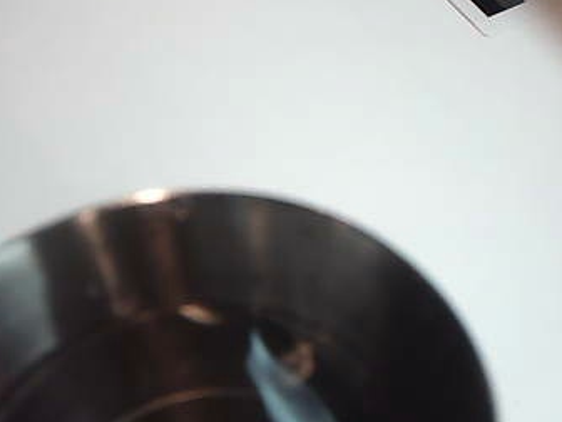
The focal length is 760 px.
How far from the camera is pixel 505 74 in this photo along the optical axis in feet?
1.572

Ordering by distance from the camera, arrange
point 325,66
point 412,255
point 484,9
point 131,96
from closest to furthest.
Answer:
point 412,255 → point 131,96 → point 325,66 → point 484,9

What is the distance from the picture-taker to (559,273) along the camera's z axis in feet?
1.309

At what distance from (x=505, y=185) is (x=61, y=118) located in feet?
0.814

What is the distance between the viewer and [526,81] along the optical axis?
47.9cm

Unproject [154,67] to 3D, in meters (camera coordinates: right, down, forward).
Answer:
(-0.072, -0.082, 0.443)

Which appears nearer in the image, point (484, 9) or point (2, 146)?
point (2, 146)

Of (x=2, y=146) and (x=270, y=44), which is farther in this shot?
(x=270, y=44)

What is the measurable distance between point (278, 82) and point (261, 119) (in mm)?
31

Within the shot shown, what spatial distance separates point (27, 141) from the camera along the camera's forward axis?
0.403 meters

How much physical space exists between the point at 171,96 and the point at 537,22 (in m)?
0.257

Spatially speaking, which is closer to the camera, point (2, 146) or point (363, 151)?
point (2, 146)

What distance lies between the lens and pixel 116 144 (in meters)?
0.409

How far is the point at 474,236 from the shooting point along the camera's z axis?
0.406m

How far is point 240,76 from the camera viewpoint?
449 millimetres

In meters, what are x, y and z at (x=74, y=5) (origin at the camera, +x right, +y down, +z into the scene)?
(-0.122, -0.122, 0.462)

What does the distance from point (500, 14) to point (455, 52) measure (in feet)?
0.180

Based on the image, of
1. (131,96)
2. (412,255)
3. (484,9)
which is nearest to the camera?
(412,255)

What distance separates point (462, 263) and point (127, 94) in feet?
0.674

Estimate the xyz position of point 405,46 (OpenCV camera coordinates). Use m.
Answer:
(0.079, -0.105, 0.482)

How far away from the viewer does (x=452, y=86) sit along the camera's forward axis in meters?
0.467

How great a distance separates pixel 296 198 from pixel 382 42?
138mm

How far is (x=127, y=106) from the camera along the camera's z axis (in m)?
0.425
